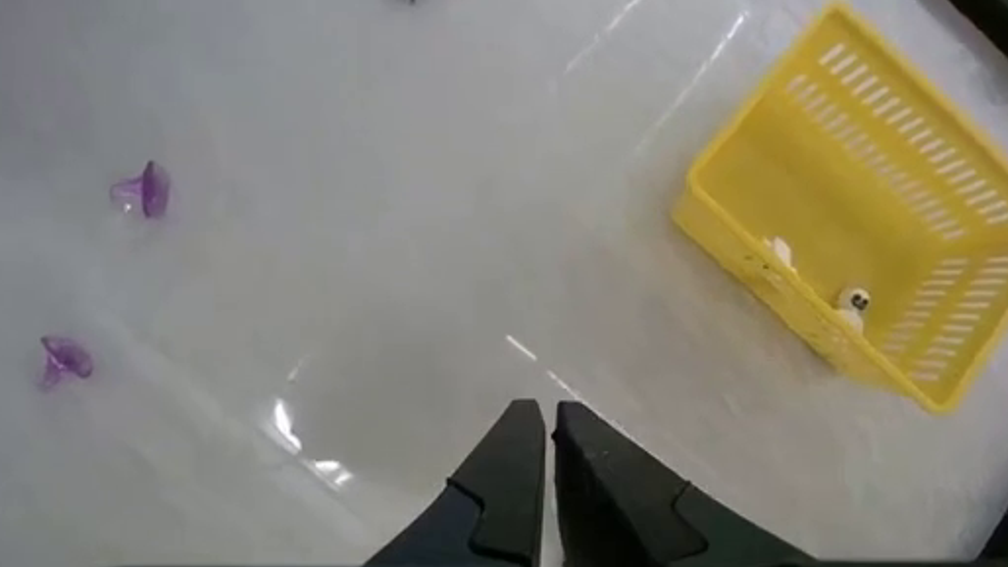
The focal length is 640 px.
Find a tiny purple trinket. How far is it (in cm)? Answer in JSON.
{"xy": [144, 189], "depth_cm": 27.9}
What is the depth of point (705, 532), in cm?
6.5
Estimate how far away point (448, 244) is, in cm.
29.8
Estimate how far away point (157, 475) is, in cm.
27.2
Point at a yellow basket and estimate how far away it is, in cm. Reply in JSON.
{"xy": [850, 169], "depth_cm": 32.7}
